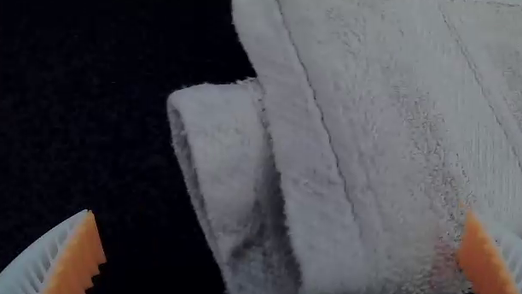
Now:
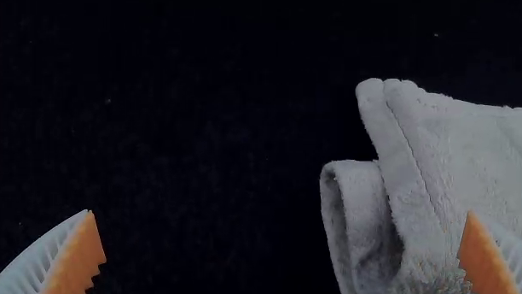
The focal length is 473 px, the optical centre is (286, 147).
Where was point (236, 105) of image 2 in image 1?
[85, 26]
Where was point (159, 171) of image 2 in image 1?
[3, 114]
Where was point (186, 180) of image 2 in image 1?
[28, 120]
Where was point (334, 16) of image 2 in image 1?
out of view
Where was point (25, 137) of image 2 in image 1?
out of view
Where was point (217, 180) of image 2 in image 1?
[59, 115]
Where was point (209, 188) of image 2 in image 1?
[51, 126]
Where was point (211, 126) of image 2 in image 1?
[56, 55]
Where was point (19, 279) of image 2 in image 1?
on the gripper
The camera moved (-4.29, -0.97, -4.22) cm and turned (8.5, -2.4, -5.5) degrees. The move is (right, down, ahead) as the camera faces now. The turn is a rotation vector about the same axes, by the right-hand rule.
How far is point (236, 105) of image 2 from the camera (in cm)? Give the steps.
Match in image 1: (85, 26)
Lens distortion: too large to triangulate
Depth: about 20.5 cm
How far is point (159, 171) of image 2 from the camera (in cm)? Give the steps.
Match in image 1: (3, 114)
Lens distortion: too large to triangulate
Depth: about 18.6 cm
